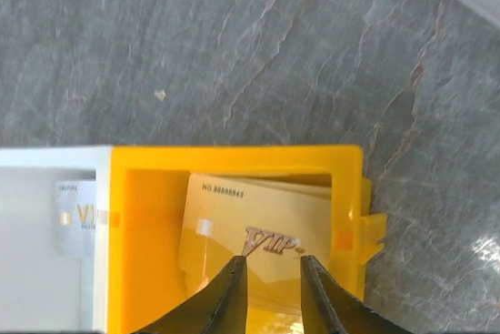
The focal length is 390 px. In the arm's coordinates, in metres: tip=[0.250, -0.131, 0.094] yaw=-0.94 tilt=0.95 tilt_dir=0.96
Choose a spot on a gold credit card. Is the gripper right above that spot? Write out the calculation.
Gold credit card: pixel (258, 220)
Spot straight below the gripper: (336, 247)
Offset right in the image ≈ -0.027 m
Offset up in the image ≈ 0.015 m
Image right, in the arm's axes = (cos(yaw), sin(yaw)) = (cos(-0.94), sin(-0.94)) = (0.590, -0.808)
Image up, in the arm's axes = (-sin(yaw), cos(yaw)) = (0.808, 0.590)
Move = offset right × image right + offset up × image up = -0.027 × (0.590, -0.808) + 0.015 × (0.808, 0.590) = (-0.004, 0.031) m
New position = tip + move = (0.250, -0.131) + (-0.004, 0.031) = (0.246, -0.100) m
Distance to move = √((-0.004)² + 0.031²) = 0.031 m
Lined up (within 0.02 m)? 0.031 ≥ 0.02, so no
